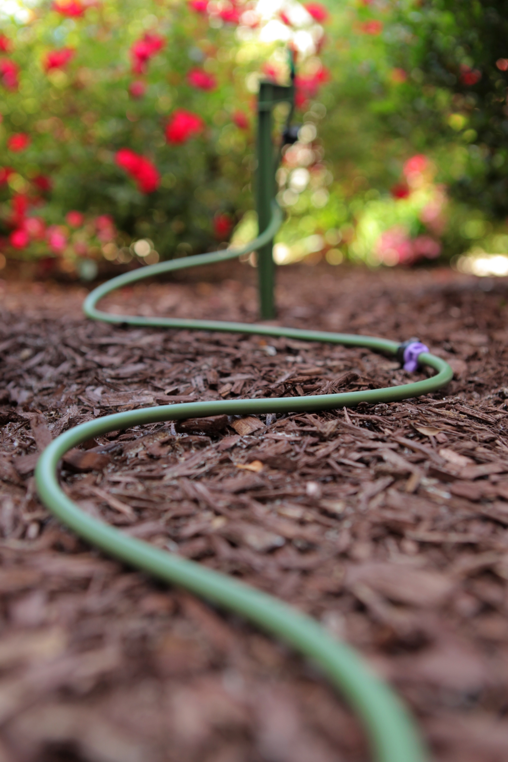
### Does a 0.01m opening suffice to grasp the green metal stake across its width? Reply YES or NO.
NO

